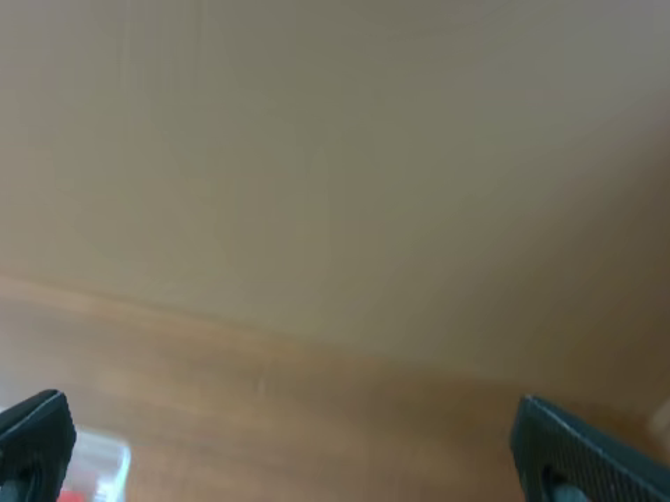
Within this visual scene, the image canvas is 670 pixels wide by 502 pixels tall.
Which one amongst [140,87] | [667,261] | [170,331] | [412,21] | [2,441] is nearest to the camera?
[2,441]

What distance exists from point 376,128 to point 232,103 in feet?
0.536

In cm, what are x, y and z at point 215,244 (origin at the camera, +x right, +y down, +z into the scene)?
(-16.7, -0.9, 62.0)

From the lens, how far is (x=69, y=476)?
471 mm

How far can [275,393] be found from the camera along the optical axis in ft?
2.046

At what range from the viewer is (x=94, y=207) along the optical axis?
1.960ft

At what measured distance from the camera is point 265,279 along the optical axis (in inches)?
25.51

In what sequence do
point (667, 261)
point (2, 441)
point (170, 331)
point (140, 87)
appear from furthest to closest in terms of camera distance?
point (170, 331)
point (667, 261)
point (140, 87)
point (2, 441)

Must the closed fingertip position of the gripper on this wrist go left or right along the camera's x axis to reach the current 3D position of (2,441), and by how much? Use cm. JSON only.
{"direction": "left", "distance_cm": 4.4}

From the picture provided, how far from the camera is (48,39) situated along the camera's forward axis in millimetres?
468

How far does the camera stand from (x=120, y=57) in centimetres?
47.6

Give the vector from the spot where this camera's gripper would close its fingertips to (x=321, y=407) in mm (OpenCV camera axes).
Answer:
(-10, 181, 528)

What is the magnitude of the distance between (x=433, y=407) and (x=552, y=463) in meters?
0.616

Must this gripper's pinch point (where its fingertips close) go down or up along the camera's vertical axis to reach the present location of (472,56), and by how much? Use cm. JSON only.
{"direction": "up", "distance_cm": 22.6}

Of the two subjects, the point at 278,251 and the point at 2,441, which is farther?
the point at 278,251

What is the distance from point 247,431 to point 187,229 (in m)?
0.278

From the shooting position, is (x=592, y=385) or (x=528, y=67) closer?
(x=528, y=67)

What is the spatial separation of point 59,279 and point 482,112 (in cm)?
65.2

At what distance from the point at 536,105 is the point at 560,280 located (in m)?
0.243

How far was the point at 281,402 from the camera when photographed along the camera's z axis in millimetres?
615

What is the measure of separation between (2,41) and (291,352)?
1.788 ft

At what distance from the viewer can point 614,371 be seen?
69.4cm

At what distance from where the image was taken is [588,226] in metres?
0.563

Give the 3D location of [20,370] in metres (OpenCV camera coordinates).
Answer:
(-0.419, 0.159, 0.562)

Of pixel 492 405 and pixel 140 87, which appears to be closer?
pixel 140 87

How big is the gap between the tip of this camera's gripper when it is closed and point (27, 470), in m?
0.050

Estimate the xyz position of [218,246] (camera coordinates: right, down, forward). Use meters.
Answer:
(-0.163, -0.007, 0.619)
